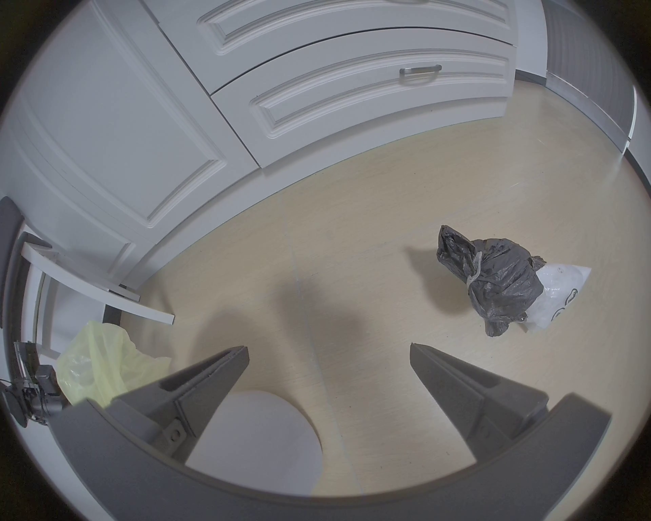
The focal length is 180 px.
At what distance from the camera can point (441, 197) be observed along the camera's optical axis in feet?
0.90

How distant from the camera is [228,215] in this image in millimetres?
433

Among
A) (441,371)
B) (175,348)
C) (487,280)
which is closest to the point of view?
(441,371)

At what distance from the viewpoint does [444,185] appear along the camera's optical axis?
0.28m

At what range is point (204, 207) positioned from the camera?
1.261ft

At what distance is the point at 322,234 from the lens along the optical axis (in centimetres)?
32.0

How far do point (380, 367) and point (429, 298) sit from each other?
0.11 m

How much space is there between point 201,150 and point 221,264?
254mm

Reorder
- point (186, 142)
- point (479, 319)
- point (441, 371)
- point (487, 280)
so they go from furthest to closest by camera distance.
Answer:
1. point (186, 142)
2. point (479, 319)
3. point (487, 280)
4. point (441, 371)

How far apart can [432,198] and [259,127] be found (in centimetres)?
34.9

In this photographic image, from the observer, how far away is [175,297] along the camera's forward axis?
396mm

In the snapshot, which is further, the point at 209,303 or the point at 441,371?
the point at 209,303

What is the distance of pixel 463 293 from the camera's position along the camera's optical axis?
7.89 inches

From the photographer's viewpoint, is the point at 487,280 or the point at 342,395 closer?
the point at 487,280

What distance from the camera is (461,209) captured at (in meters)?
0.25

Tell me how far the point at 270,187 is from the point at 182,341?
434 mm

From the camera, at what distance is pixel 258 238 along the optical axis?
372 mm

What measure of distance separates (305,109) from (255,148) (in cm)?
12.6

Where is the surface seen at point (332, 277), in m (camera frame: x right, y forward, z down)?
(0.011, 0.277, 0.027)

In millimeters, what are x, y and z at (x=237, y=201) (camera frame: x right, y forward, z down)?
(-223, 408, -151)

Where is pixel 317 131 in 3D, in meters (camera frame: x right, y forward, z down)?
(-0.016, 0.312, -0.265)

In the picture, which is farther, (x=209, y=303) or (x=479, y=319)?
(x=209, y=303)
